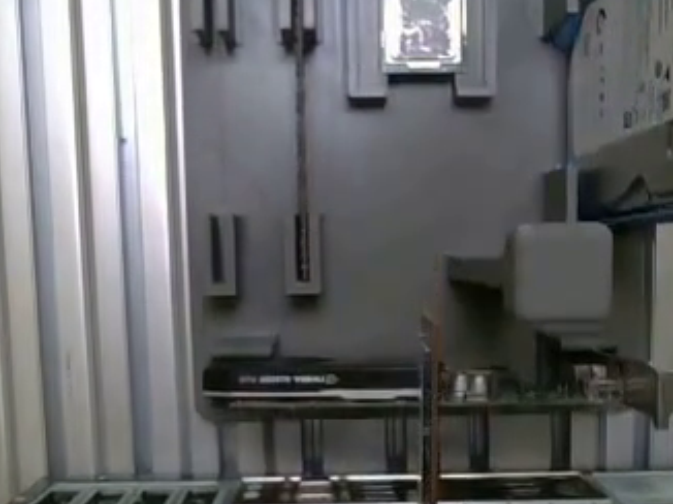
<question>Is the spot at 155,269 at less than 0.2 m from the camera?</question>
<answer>No</answer>
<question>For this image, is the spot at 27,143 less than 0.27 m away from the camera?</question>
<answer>No</answer>
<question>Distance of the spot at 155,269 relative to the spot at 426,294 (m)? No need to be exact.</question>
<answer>About 0.12 m.</answer>
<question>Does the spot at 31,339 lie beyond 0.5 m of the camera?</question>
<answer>No</answer>
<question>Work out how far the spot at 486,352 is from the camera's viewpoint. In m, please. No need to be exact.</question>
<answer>Somewhere near 0.36 m.</answer>
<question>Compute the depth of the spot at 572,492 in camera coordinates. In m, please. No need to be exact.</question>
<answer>The depth is 0.33 m.</answer>
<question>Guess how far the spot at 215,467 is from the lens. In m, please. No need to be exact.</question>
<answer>It's 0.37 m away.</answer>
